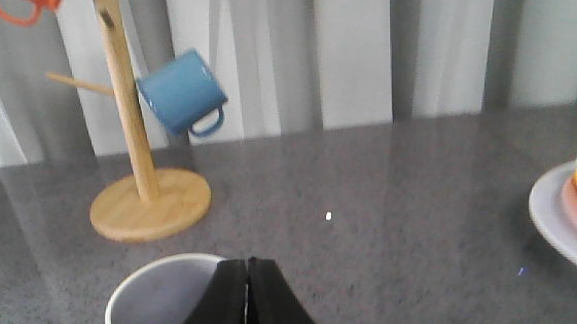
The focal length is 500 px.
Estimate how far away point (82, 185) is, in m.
0.616
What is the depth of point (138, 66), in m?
0.621
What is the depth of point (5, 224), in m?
0.558
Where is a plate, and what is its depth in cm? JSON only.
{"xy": [550, 219], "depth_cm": 41.2}
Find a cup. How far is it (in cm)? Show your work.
Pixel: (182, 93)
Edge pixels: (157, 117), (215, 81)
Apparent size = √((215 − 157)² + (117 − 81)²) = 68 px
Actual size ≈ 6.4 cm
Distance from the camera = focal length × actual size ÷ apparent size = 500 × 6.4 ÷ 68 = 47.1 cm
